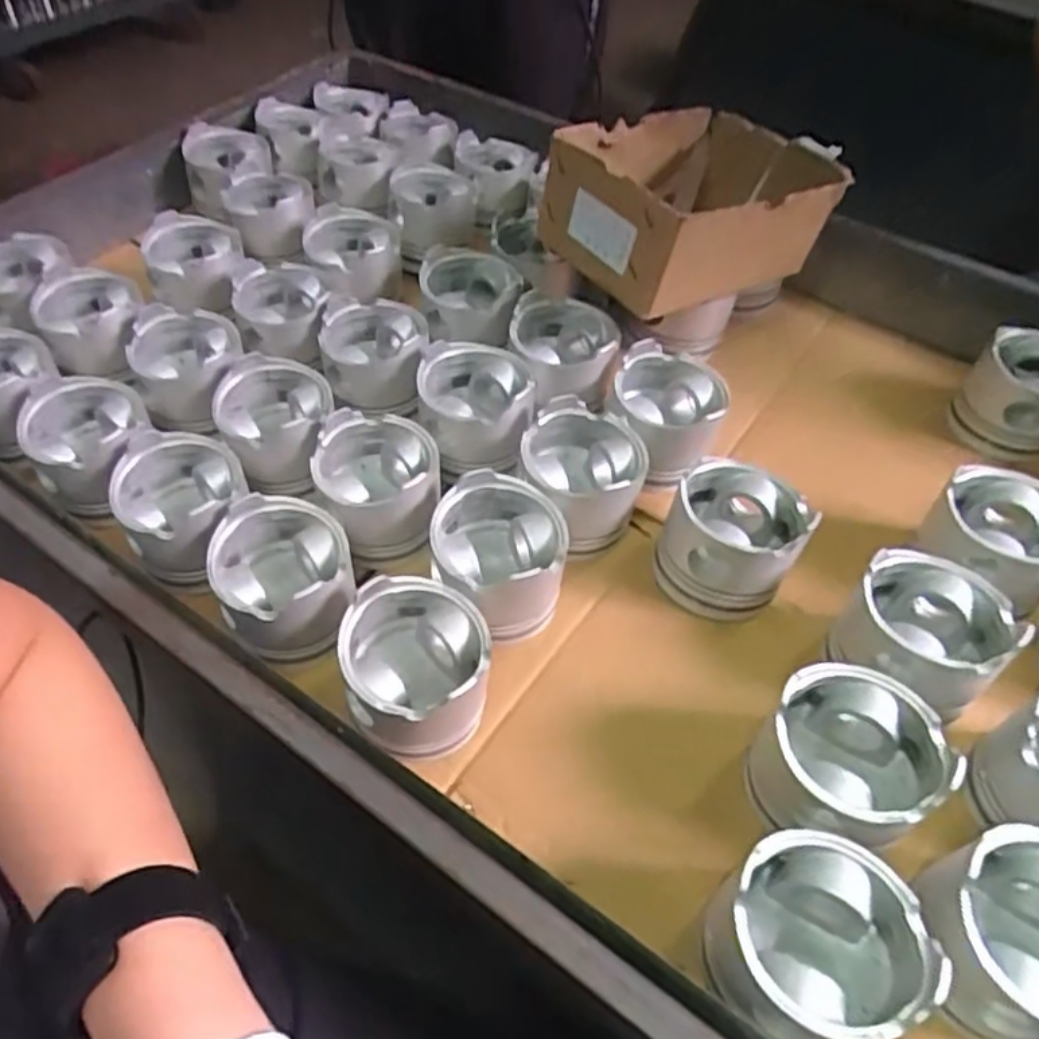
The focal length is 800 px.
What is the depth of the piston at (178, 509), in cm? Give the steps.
Edges: (180, 432), (181, 586)
Real size ≈ 11.2 cm
Apparent size = √((181 - 180)² + (586 - 432)²) = 154 px
Depth = focal length · real size / apparent size = 800 · 11.2 / 154 = 58.2 cm
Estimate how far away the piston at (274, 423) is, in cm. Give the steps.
Edges: (273, 357), (273, 493)
Real size ≈ 10.8 cm
Apparent size = 493 - 357 = 136 px
Depth = focal length · real size / apparent size = 800 · 10.8 / 136 = 63.5 cm
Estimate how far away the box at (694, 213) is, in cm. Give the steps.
Edges: (538, 231), (853, 182)
Real size ≈ 28.0 cm
Apparent size = √((853 - 538)² + (231 - 182)²) = 319 px
Depth = focal length · real size / apparent size = 800 · 28.0 / 319 = 70.2 cm
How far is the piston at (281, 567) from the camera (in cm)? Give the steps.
Edges: (280, 496), (280, 661)
Real size ≈ 11.2 cm
Apparent size = 661 - 496 = 165 px
Depth = focal length · real size / apparent size = 800 · 11.2 / 165 = 54.3 cm
